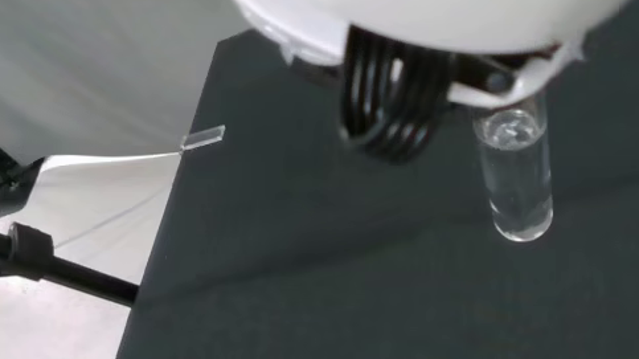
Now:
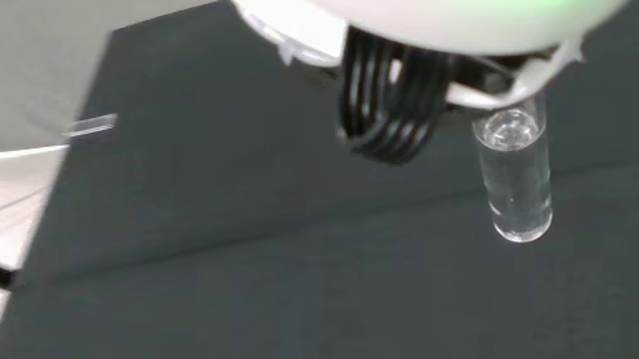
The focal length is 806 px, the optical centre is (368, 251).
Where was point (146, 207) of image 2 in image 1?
[257, 219]
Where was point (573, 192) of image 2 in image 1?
out of view
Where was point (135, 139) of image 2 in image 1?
[243, 152]
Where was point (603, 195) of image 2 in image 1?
out of view
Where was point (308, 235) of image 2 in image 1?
[424, 240]
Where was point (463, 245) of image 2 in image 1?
[593, 245]
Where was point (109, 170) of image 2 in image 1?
[219, 184]
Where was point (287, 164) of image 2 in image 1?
[397, 170]
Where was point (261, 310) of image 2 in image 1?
[380, 320]
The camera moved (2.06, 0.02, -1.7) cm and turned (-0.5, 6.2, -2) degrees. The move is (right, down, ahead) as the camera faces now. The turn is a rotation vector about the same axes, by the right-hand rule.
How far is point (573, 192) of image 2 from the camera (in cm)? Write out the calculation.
Match in image 1: out of view, so can't triangulate
Depth ~ 51.3 cm
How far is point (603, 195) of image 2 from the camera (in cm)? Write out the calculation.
Match in image 1: out of view, so can't triangulate
Depth ~ 50.4 cm
